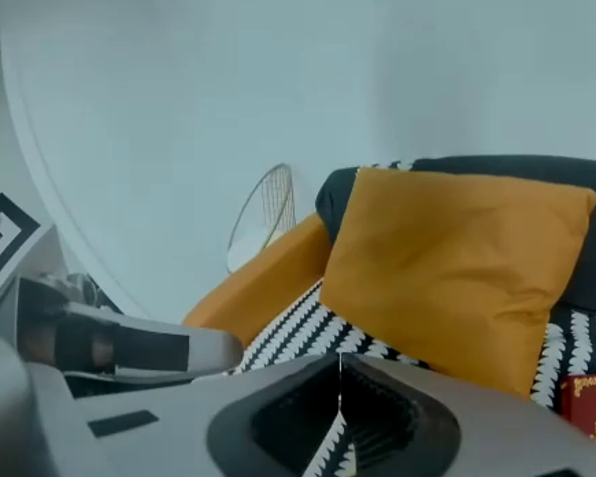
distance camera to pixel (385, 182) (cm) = 36.7
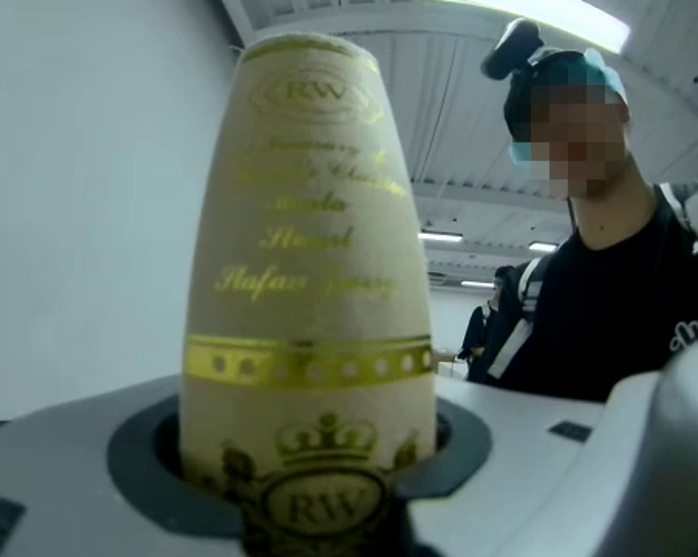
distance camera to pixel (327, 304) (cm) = 6.0
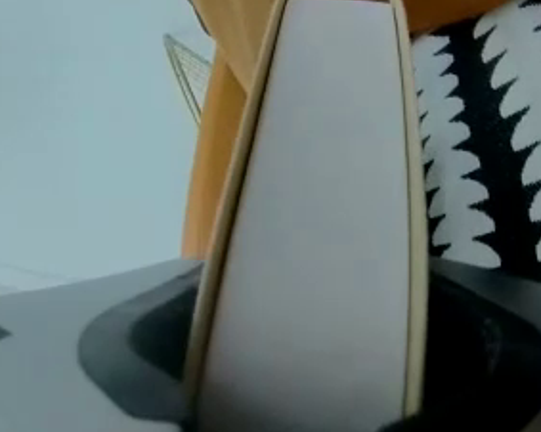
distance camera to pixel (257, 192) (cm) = 8.4
